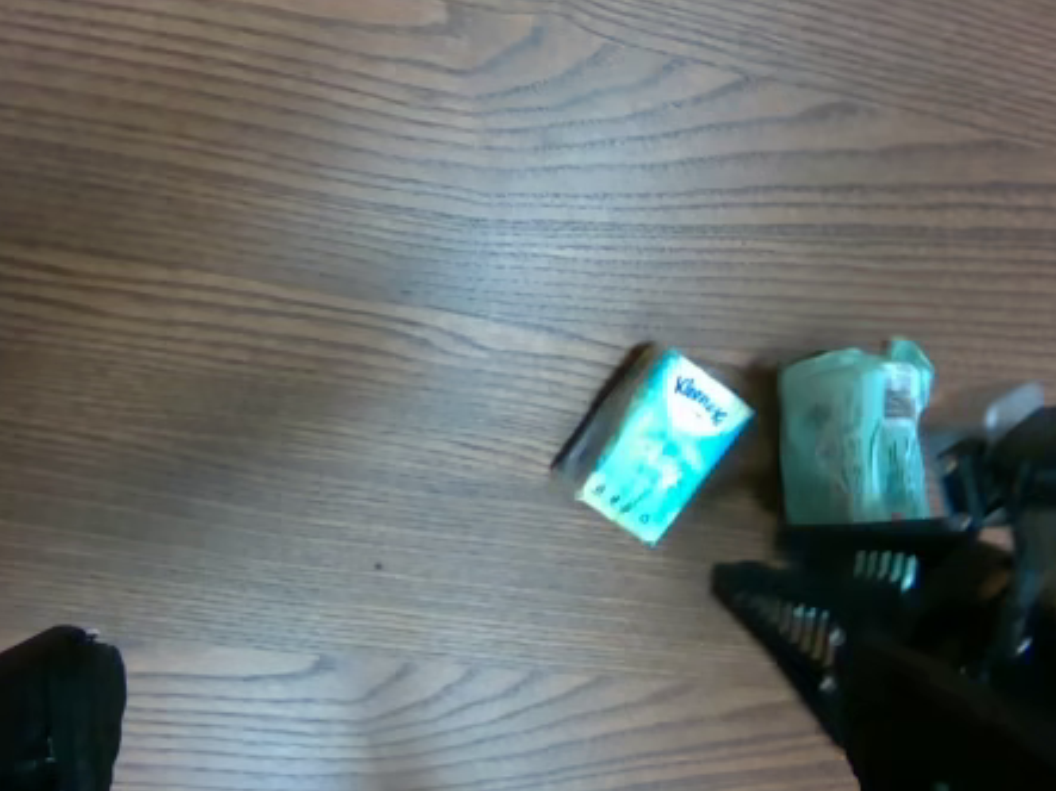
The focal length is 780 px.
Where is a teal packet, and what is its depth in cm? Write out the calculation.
Position in the image: (666, 422)
Edges: (599, 509), (704, 371)
Size in the image = √((704 − 599)² + (509 − 371)²) = 173 px
True size ≈ 7.3 cm
Distance = focal length × true size / size in the image = 780 × 7.3 / 173 = 32.9 cm
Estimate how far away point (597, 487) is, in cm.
32.5
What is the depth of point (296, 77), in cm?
30.3
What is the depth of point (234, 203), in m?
0.308
